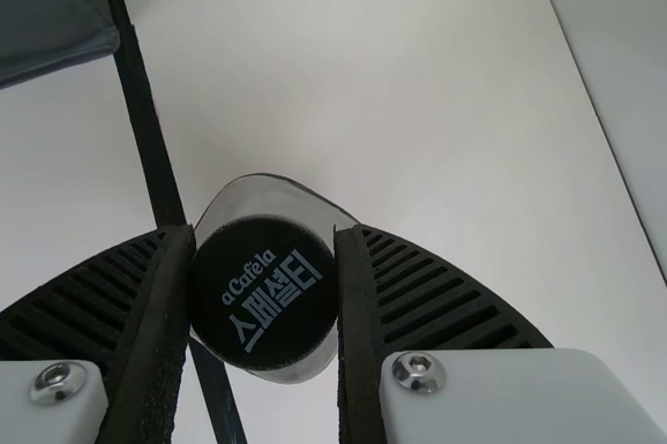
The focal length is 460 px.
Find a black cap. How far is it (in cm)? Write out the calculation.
Position in the image: (263, 300)
Endpoints: (262, 216), (262, 369)
Size in the image = 369 - 216 = 153 px
Actual size ≈ 3.7 cm
Depth = focal length * actual size / size in the image = 460 * 3.7 / 153 = 11.1 cm
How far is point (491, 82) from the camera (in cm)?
32.3
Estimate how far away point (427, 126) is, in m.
0.318
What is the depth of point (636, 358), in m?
0.297
